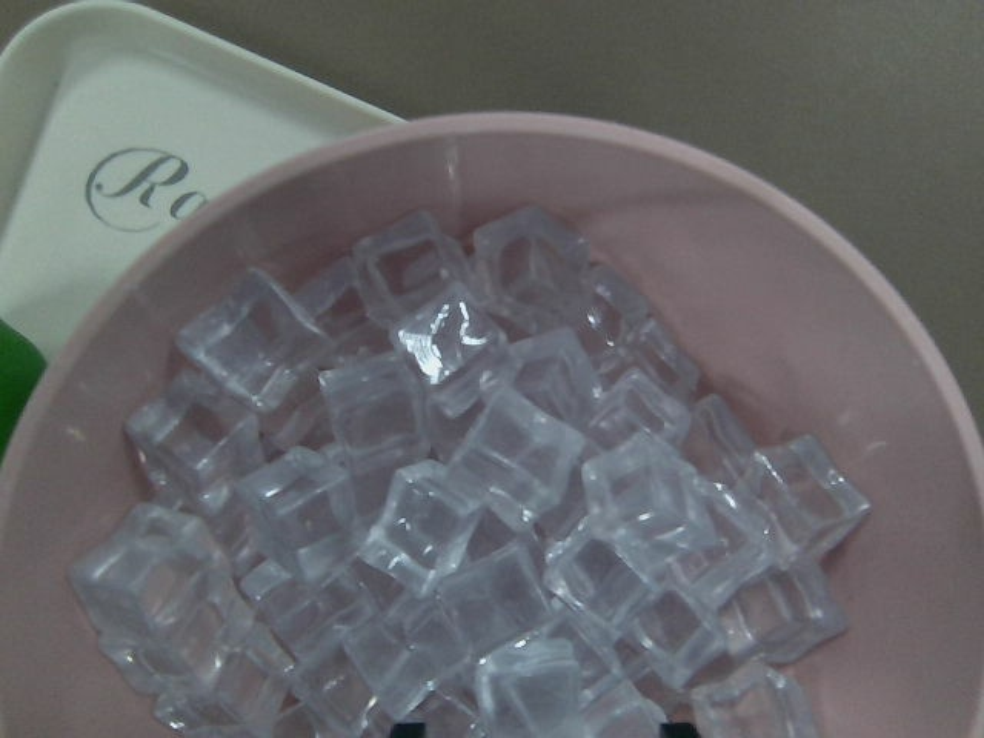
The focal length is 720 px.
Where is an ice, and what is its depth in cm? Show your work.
Pixel: (757, 703)
Edge pixels: (692, 699), (806, 699)
Size in the image = 806 - 692 = 114 px
True size ≈ 2.9 cm
Depth = focal length · true size / size in the image = 720 · 2.9 / 114 = 18.3 cm
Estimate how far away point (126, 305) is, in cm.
12.9
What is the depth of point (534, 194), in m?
0.159
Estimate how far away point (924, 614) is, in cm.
15.9
